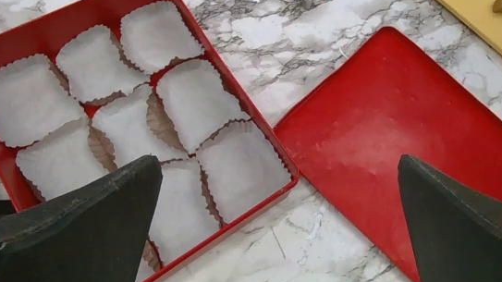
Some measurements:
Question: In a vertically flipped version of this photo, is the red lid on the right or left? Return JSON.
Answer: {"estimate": "right"}

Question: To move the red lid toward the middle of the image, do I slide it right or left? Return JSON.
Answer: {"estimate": "left"}

